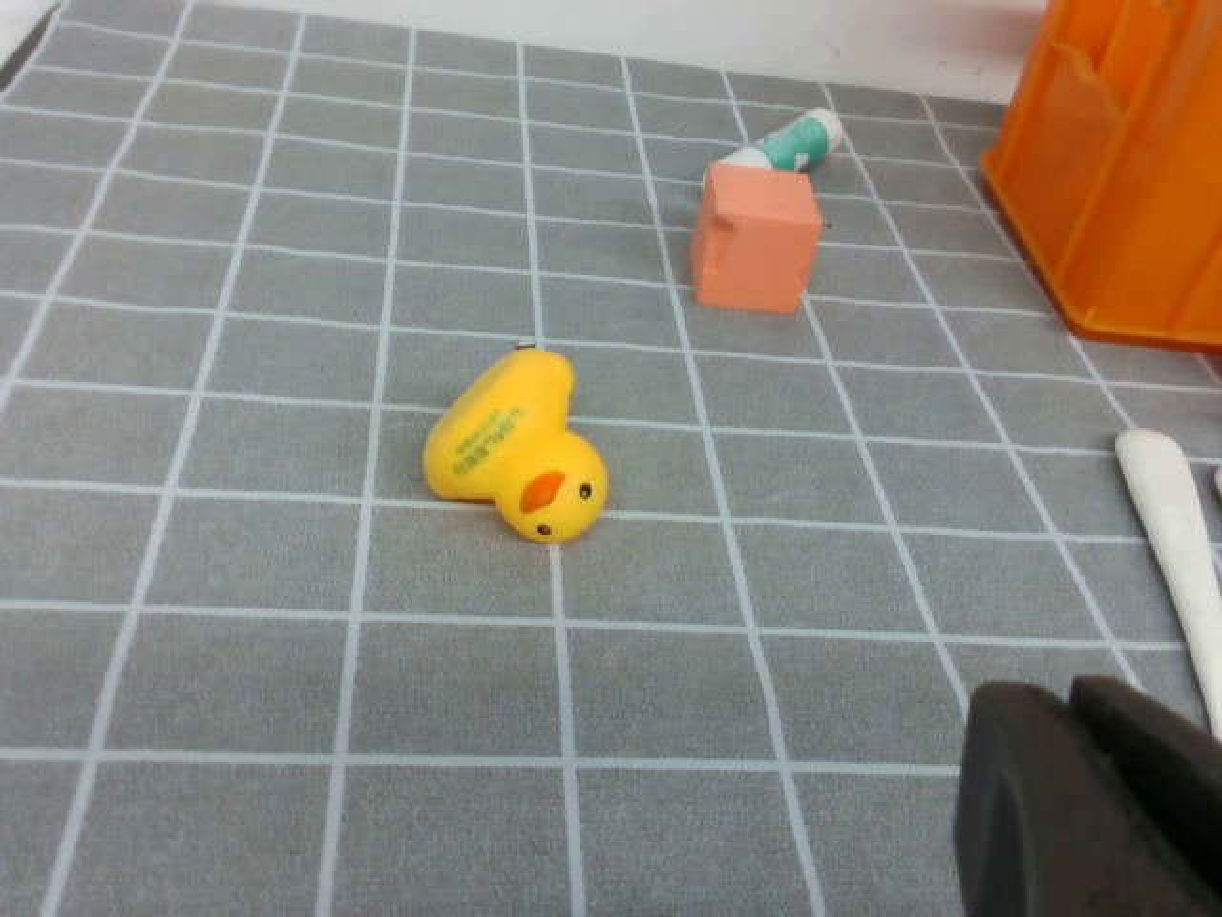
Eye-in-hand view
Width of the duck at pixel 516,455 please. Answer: 4.2 cm.
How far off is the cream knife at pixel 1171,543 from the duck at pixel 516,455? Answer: 19.1 cm.
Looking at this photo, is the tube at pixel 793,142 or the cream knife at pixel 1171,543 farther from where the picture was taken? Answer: The tube.
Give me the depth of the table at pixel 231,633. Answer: 25.7 cm.
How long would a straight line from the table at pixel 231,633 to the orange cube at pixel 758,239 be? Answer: 21.0 cm.
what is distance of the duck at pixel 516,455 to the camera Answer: 27.4 cm.
